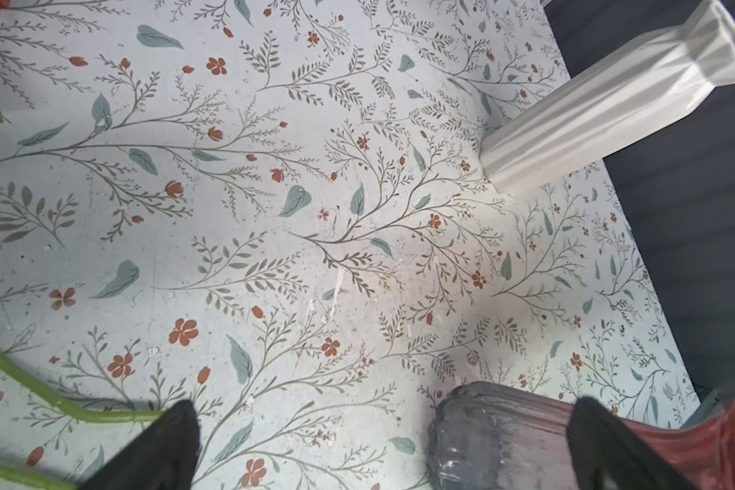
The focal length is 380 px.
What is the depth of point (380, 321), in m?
0.323
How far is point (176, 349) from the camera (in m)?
0.241
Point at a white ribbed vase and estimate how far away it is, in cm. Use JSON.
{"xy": [646, 85], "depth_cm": 31.8}
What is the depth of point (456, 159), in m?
0.443
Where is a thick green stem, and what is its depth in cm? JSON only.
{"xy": [33, 482], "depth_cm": 19.0}
